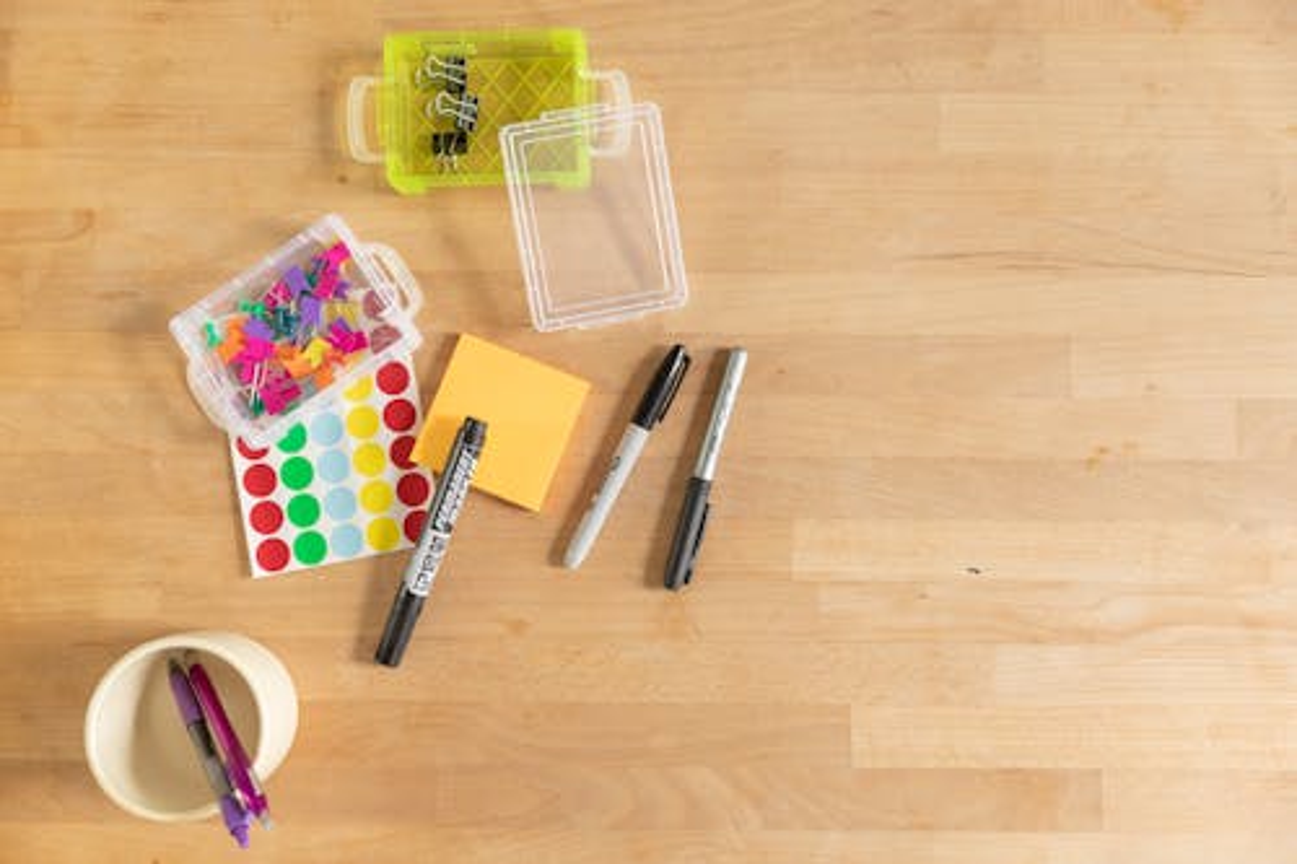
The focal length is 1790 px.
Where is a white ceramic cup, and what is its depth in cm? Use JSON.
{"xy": [159, 732], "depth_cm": 88.0}
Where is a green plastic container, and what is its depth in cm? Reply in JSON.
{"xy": [499, 105], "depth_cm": 94.3}
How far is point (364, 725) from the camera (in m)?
0.93
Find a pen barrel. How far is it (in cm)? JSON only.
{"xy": [431, 543], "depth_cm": 90.9}
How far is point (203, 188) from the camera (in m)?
0.94
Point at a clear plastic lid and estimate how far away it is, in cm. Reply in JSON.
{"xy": [595, 216], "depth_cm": 93.9}
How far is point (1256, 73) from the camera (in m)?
0.94
